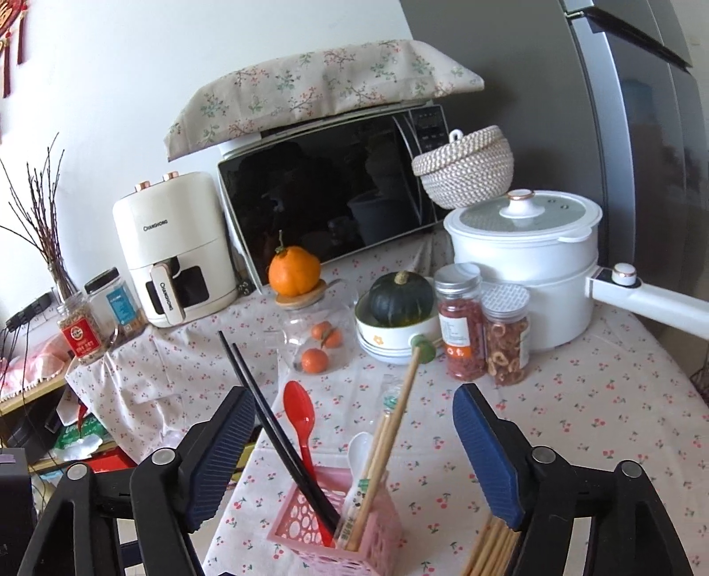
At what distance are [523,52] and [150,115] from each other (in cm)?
92.6

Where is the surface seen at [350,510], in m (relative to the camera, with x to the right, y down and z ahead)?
(-0.004, 0.157, 0.205)

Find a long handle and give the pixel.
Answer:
(657, 303)

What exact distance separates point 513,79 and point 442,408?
2.238ft

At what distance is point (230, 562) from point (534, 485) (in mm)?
347

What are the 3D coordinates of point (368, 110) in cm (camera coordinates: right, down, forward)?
(2.1, -35.1, 54.1)

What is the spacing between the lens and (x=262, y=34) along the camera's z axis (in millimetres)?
674

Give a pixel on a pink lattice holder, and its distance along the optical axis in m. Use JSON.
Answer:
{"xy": [337, 527], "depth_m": 0.215}

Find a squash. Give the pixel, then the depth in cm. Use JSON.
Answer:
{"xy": [399, 310], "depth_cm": 46.6}

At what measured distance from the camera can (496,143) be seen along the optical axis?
43.7cm

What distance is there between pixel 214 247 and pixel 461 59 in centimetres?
75.8

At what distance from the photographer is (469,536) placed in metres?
0.23

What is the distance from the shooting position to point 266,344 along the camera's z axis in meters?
0.67

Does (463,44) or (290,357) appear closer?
(290,357)

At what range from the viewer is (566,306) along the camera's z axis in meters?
0.36

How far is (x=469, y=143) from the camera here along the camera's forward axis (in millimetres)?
421

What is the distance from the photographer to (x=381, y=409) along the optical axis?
1.359 feet

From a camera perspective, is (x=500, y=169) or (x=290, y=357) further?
(x=290, y=357)

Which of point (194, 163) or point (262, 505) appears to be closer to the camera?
point (262, 505)

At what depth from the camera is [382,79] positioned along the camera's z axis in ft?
1.65
